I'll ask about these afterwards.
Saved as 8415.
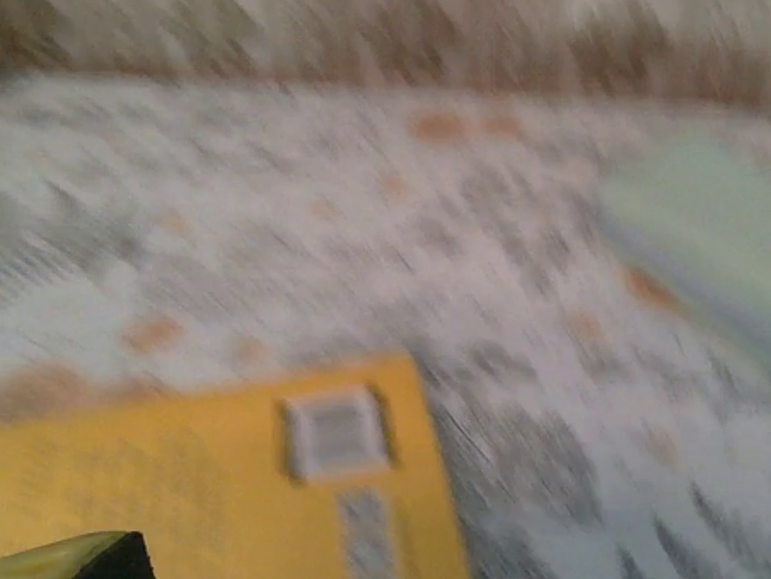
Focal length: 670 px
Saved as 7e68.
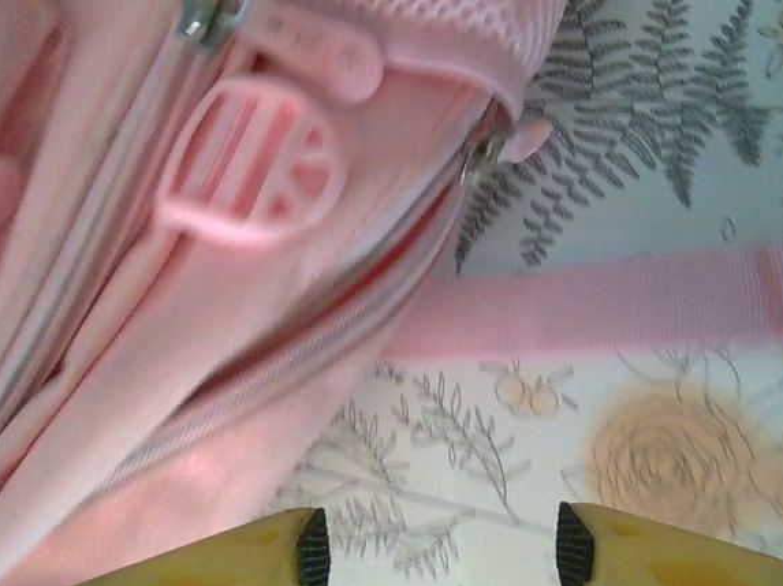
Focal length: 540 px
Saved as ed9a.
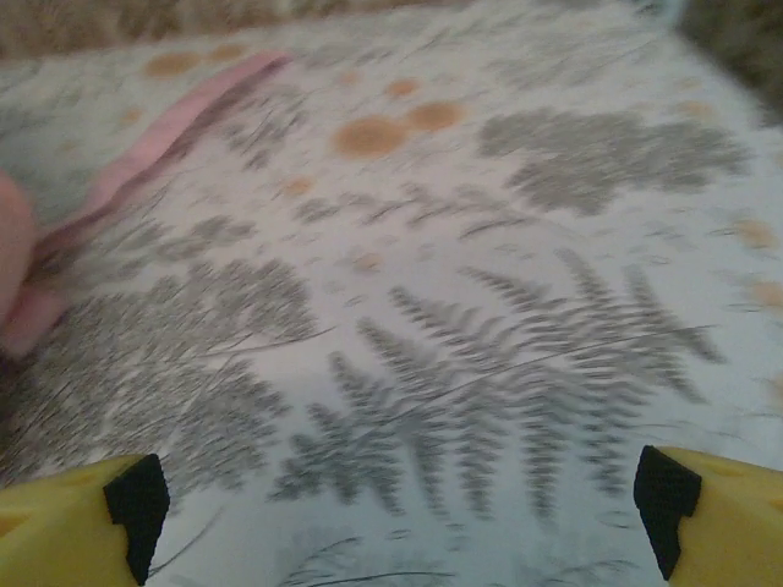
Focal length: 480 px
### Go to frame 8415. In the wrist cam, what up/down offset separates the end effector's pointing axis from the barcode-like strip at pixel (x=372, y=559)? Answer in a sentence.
The up/down offset of the barcode-like strip at pixel (x=372, y=559) from the tool axis, in the end effector's frame, is 87 millimetres down.

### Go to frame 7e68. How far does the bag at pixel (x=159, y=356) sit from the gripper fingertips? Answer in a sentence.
The separation between the fingertips and the bag at pixel (x=159, y=356) measures 68 millimetres.

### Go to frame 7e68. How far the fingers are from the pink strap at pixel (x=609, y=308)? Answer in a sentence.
From the end effector fingertips to the pink strap at pixel (x=609, y=308) it is 87 millimetres.

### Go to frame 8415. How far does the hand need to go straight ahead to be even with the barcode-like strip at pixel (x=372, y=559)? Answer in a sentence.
The barcode-like strip at pixel (x=372, y=559) lies ahead of the gripper tips, along the gripper axis, by 85 millimetres.

